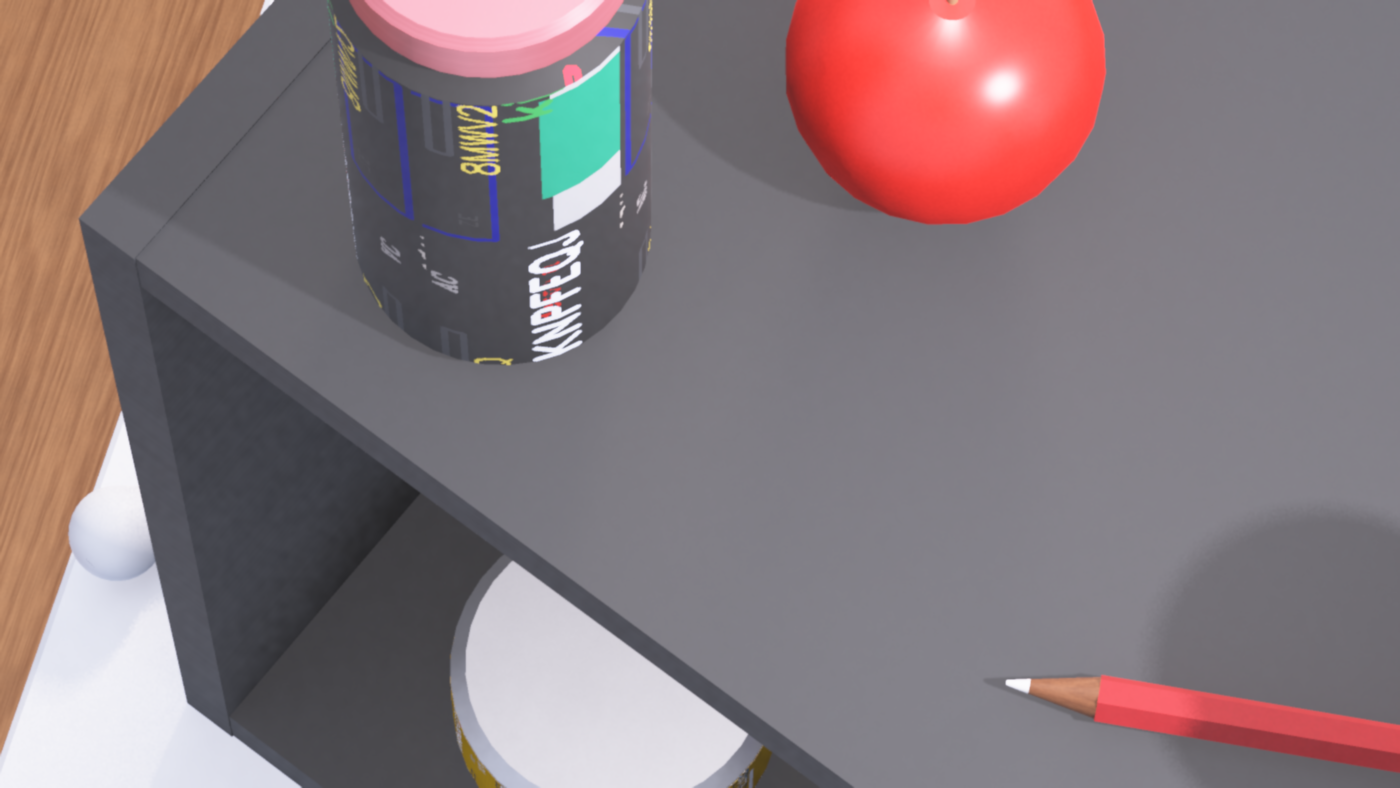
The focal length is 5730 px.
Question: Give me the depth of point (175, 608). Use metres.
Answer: 1.43

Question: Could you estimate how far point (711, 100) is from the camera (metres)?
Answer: 1.23

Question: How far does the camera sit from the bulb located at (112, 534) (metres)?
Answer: 1.50

